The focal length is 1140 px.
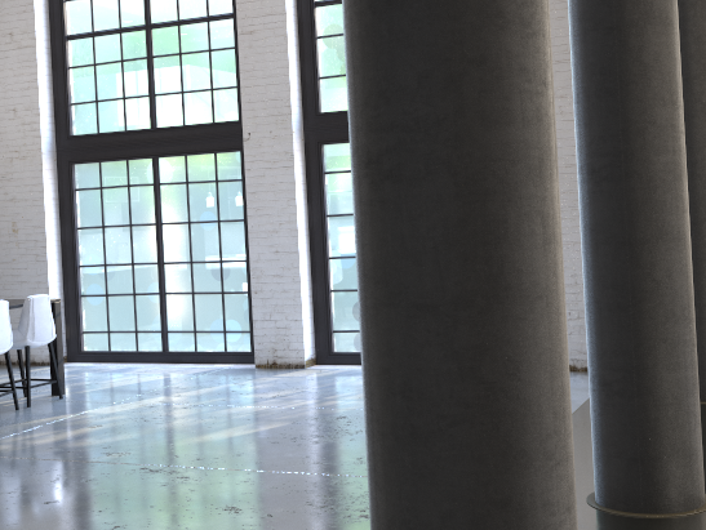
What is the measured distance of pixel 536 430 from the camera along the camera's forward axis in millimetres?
2793

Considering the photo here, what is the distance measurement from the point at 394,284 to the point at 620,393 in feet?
10.4

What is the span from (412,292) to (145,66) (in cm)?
989

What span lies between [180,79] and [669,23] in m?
7.23

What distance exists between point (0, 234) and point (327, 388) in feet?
15.6

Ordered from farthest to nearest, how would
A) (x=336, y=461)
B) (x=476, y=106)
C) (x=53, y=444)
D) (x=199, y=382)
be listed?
(x=199, y=382) > (x=53, y=444) > (x=336, y=461) > (x=476, y=106)

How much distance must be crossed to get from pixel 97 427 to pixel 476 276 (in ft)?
21.0

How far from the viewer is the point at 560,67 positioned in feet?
33.4

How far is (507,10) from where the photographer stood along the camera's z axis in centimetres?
273

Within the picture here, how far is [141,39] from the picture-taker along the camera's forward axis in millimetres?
12105

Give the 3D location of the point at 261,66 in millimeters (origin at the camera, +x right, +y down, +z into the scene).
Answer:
(-909, -1974, 11245)

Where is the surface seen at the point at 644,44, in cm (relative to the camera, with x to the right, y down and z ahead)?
(140, -107, 555)

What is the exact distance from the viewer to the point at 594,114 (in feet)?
18.6

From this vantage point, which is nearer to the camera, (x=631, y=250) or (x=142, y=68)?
(x=631, y=250)

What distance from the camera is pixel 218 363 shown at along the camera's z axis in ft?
39.2

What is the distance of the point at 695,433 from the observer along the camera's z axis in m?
5.72

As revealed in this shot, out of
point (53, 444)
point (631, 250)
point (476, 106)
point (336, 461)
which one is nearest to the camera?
point (476, 106)

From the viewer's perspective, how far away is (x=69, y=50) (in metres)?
12.5

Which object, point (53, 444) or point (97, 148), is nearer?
point (53, 444)

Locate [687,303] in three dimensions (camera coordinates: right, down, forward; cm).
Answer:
(162, 18, 569)

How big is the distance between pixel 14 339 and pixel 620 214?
5.89 meters

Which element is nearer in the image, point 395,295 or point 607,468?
point 395,295

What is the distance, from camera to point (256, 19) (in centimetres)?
1124
